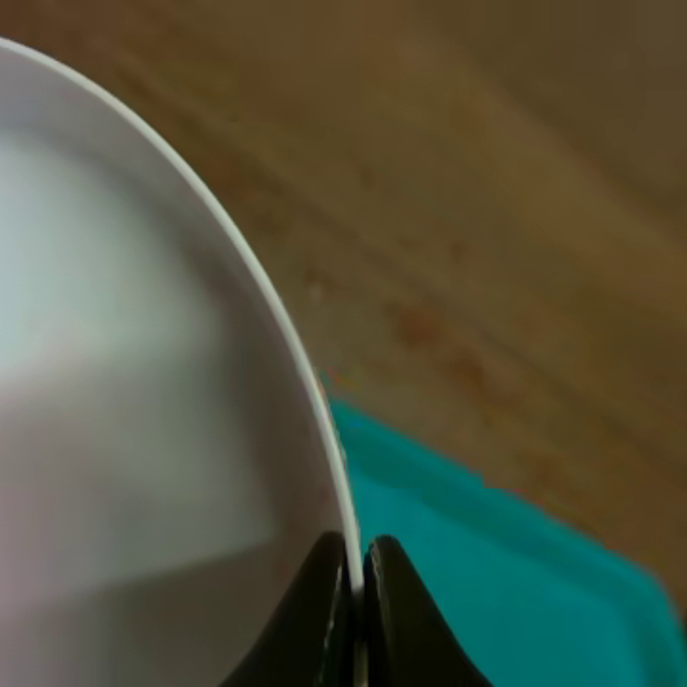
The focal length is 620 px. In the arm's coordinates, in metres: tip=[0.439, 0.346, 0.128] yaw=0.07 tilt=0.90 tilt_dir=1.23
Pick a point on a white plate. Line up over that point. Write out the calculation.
White plate: pixel (48, 485)
Spot straight below the gripper: (179, 571)
Gap right in the image: about -0.044 m
Gap up in the image: about 0.015 m
Image right, in the arm's axes = (cos(yaw), sin(yaw)) = (cos(0.07), sin(0.07)) = (0.998, 0.070)
Image up, in the arm's axes = (-sin(yaw), cos(yaw)) = (-0.070, 0.998)
Move = gap right * image right + gap up * image up = -0.044 * (0.998, 0.070) + 0.015 * (-0.070, 0.998) = (-0.045, 0.012) m
Goal = tip + move = (0.439, 0.346) + (-0.045, 0.012) = (0.394, 0.358) m
Length of the move = sqrt((-0.045)^2 + 0.012^2) = 0.047 m
Already lined up (within 0.02 m)? 0.047 >= 0.02, so no
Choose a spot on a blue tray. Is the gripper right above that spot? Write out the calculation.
Blue tray: pixel (562, 619)
Spot straight below the gripper: (179, 571)
Gap right in the image: about 0.155 m
Gap up in the image: about -0.016 m
Image right, in the arm's axes = (cos(yaw), sin(yaw)) = (cos(0.07), sin(0.07)) = (0.998, 0.070)
Image up, in the arm's axes = (-sin(yaw), cos(yaw)) = (-0.070, 0.998)
Move = gap right * image right + gap up * image up = 0.155 * (0.998, 0.070) + (-0.016) * (-0.070, 0.998) = (0.156, -0.005) m
Goal = tip + move = (0.439, 0.346) + (0.156, -0.005) = (0.595, 0.341) m
Length of the move = sqrt(0.156^2 + (-0.005)^2) = 0.156 m
Lined up (within 0.02 m)? 0.156 >= 0.02, so no
